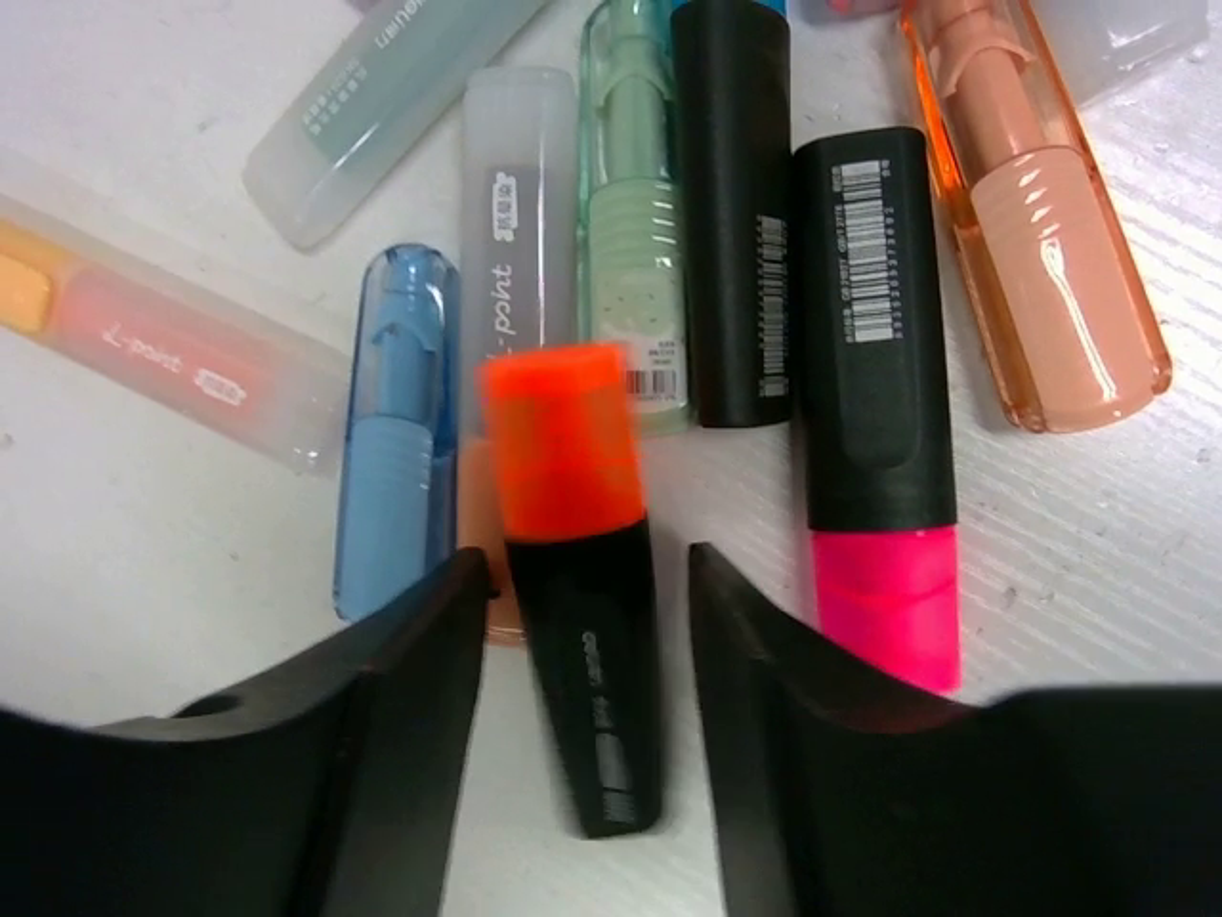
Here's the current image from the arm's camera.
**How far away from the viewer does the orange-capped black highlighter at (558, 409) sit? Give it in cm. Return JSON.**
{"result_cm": 12.7}

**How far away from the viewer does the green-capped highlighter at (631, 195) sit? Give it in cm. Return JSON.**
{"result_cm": 14.4}

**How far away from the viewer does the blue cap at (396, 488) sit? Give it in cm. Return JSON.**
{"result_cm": 16.1}

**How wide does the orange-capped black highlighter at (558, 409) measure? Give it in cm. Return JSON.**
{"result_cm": 2.5}

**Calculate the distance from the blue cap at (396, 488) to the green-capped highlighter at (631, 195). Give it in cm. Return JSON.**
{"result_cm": 7.7}

